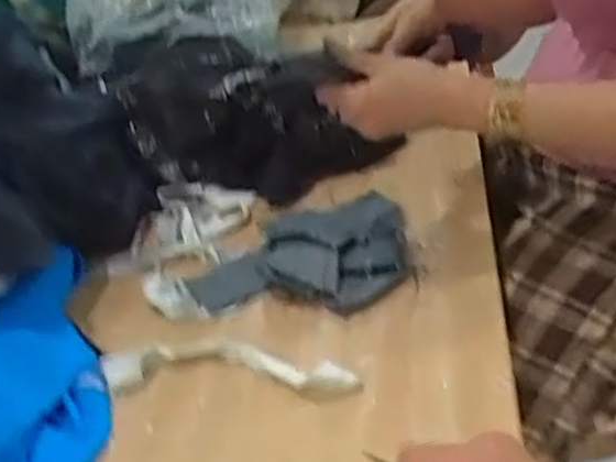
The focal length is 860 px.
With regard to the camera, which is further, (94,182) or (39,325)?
(94,182)

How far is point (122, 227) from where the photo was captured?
912 mm

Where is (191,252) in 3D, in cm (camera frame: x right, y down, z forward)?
(-11.8, 2.2, 87.4)

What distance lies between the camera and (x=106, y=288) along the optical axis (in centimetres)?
81.3

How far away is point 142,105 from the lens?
3.124ft

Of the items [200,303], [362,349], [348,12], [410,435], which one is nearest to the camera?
[410,435]

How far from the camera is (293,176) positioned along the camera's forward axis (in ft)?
3.365

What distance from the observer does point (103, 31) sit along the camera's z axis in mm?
917

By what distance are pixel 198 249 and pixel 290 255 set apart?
114 millimetres

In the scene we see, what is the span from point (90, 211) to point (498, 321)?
427 millimetres

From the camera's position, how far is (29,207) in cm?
84.8

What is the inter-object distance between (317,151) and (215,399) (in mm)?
381

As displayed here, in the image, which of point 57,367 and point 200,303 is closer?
point 57,367

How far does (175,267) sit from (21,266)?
157mm

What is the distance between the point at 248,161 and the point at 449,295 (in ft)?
1.122

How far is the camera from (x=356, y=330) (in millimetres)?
740

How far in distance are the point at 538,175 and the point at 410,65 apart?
0.203m

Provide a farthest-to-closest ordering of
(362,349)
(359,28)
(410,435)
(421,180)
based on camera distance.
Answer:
(359,28), (421,180), (362,349), (410,435)

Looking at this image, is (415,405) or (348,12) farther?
(348,12)

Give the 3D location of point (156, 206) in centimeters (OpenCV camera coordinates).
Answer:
(-16.7, -2.7, 95.3)

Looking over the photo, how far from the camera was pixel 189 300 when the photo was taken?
813 millimetres

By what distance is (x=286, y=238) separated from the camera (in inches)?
33.14

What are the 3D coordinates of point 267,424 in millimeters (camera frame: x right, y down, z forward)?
(-31, 149, 668)
